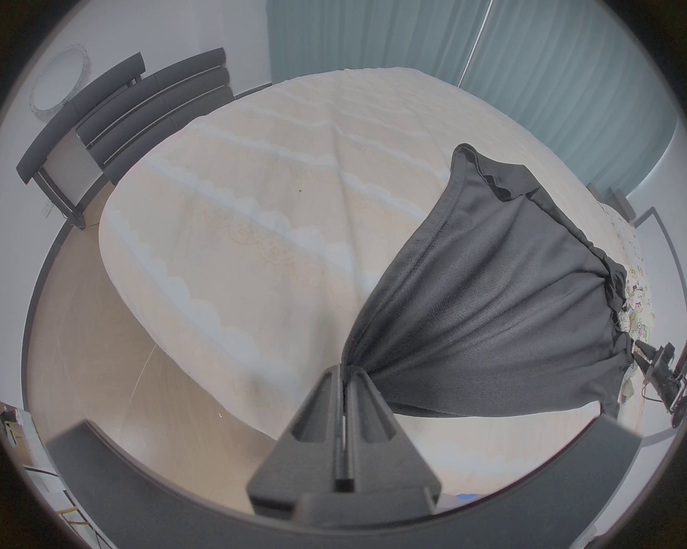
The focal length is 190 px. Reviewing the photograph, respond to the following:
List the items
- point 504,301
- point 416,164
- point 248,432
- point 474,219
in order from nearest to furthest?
1. point 248,432
2. point 504,301
3. point 474,219
4. point 416,164

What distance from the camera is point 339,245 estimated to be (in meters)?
0.120

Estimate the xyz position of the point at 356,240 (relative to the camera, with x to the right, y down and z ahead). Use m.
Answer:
(0.010, -0.023, 0.123)

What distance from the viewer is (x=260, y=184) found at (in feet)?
0.448

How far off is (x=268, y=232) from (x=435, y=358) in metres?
0.133

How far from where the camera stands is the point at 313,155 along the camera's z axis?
15.9cm

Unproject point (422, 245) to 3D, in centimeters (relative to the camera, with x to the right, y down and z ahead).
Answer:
(5.6, -2.1, 12.4)

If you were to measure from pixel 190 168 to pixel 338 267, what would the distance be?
7.24 inches

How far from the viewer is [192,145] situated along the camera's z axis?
15.4cm

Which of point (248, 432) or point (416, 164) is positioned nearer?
point (248, 432)

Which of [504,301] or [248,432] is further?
[504,301]

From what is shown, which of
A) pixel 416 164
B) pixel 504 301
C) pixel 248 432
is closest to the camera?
pixel 248 432

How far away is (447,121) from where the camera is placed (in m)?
0.262

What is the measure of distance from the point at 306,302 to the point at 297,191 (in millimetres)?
89

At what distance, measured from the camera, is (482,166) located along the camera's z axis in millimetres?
183

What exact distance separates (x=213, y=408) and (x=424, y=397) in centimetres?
13.4

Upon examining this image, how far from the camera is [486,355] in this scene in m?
0.103

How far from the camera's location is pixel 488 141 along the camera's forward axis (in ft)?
0.855

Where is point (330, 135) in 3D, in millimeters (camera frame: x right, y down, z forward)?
(-14, -154, 177)

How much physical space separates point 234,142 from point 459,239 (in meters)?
0.245

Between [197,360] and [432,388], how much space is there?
0.143 m

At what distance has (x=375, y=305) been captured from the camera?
10.5 centimetres

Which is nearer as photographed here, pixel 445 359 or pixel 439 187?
pixel 445 359
